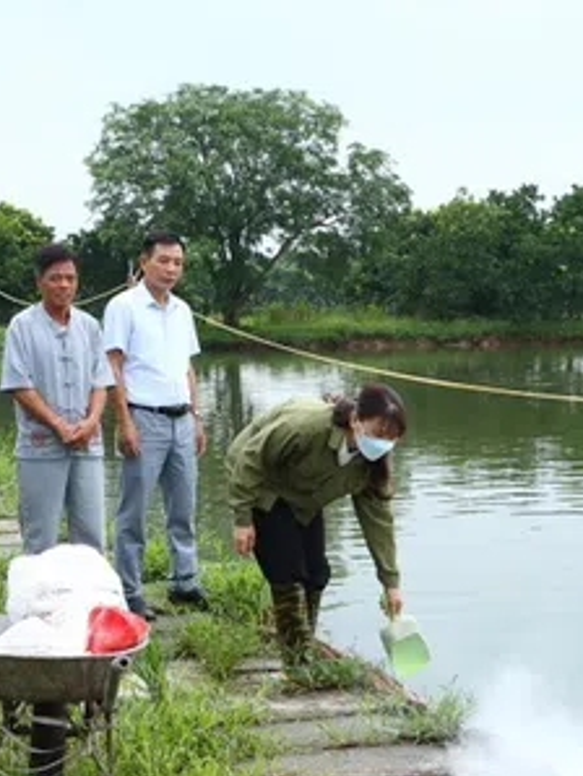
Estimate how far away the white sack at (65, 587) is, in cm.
387.3
